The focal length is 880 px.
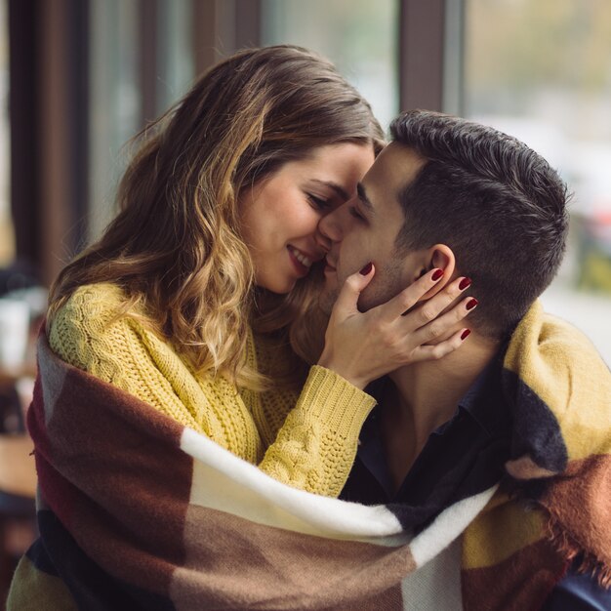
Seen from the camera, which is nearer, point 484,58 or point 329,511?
point 329,511

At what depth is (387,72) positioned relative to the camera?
249 centimetres

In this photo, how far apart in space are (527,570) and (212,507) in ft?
1.29

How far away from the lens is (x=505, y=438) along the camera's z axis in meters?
1.12

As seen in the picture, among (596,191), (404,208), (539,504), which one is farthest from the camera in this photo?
(596,191)

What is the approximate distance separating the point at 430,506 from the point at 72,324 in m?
0.56

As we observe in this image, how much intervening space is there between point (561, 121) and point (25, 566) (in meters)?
1.50

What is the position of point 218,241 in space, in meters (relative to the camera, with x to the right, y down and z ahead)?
(-0.14, -0.10, 1.41)

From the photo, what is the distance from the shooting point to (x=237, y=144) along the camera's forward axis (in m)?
1.40

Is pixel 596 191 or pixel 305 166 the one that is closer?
pixel 305 166

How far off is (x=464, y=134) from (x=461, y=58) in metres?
1.05

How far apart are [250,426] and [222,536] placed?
0.28 meters

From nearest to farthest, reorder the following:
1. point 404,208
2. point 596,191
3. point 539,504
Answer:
point 539,504 < point 404,208 < point 596,191

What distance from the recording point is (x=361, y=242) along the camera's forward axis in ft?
4.30

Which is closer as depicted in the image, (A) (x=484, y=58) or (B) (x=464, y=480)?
(B) (x=464, y=480)

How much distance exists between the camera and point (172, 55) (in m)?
4.04

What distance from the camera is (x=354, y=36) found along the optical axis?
272 cm

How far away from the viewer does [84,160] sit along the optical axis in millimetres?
4891

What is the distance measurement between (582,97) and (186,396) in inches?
49.0

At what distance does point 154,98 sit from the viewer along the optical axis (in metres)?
4.02

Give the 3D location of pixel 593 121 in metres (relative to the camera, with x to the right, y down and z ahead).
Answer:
(0.65, -0.42, 2.00)

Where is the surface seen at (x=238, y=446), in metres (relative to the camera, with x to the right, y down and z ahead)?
(-0.10, 0.21, 1.34)

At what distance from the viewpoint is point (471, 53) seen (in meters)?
2.17
